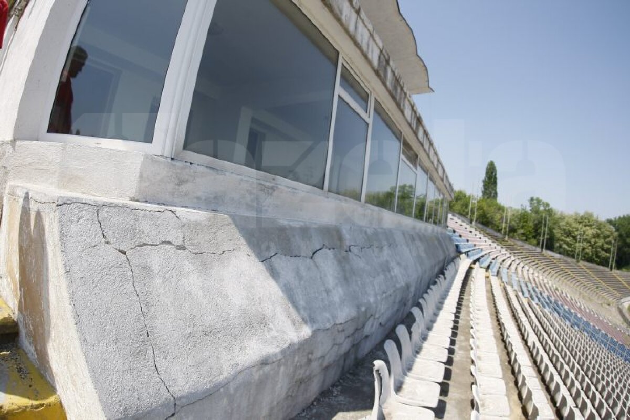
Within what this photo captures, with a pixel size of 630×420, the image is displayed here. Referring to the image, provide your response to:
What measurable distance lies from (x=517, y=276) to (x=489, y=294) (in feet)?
53.9

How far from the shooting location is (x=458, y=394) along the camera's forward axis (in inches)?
146

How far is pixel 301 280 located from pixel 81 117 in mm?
2209

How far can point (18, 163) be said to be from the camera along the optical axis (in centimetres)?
258

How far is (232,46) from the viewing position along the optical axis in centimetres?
292

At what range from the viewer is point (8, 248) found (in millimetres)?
2201

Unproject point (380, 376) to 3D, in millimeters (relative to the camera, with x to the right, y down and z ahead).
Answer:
(512, 1300, 2623)

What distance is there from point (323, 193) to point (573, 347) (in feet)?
36.3

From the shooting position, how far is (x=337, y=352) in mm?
3078

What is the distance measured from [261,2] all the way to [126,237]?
2.49 metres

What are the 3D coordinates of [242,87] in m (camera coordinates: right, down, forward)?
(-0.66, -1.11, 3.02)

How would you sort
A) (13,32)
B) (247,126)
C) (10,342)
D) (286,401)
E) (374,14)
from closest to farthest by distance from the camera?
(10,342) < (286,401) < (247,126) < (13,32) < (374,14)

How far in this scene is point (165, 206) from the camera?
2.20m

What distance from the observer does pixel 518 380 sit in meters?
4.97

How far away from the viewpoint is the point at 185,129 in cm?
245

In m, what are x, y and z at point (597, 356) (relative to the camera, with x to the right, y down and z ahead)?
(9.96, 5.18, 11.83)

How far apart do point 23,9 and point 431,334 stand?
6.48m

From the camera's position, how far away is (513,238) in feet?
229

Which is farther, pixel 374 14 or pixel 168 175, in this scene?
pixel 374 14

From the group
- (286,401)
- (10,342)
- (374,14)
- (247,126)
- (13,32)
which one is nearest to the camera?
(10,342)

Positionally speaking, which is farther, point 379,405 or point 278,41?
point 278,41

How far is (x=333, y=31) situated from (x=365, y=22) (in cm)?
72

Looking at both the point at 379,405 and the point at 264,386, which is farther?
the point at 379,405
